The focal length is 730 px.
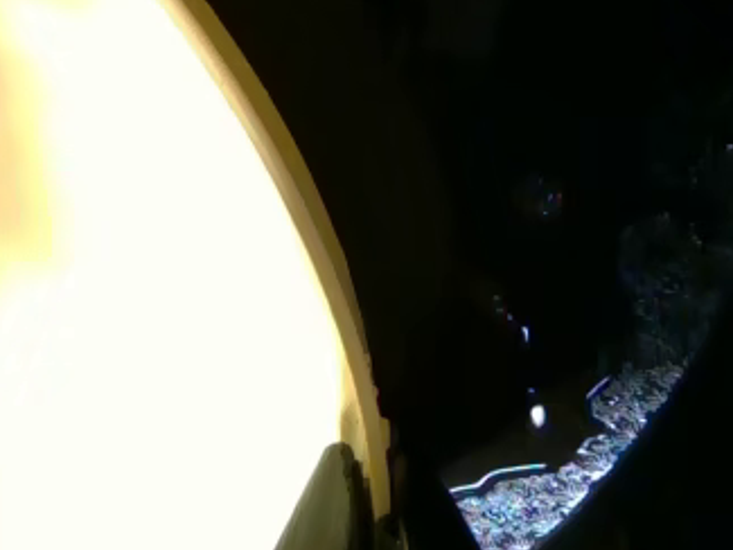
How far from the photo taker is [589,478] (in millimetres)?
95

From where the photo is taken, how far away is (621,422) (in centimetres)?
9.0

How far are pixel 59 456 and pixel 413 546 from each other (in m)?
0.067

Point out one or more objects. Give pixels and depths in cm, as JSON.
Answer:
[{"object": "tray", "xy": [725, 167], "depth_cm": 7.4}, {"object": "plate", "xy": [50, 235], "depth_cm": 9.4}]

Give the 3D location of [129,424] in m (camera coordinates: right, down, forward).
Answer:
(-0.034, 0.021, 0.106)

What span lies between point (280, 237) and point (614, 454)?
0.162ft

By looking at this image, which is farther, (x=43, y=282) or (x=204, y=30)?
(x=43, y=282)

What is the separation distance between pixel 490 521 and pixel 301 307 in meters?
0.040

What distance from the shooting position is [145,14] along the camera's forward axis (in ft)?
0.256

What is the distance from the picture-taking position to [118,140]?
8.6 centimetres

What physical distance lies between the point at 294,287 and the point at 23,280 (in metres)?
0.039

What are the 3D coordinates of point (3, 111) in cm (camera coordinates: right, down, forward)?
(-4.4, -2.0, 8.8)

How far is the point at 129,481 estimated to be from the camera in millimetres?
110

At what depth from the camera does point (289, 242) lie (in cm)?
8.7

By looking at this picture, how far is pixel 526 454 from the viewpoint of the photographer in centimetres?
9.5

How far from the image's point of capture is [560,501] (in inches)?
3.83
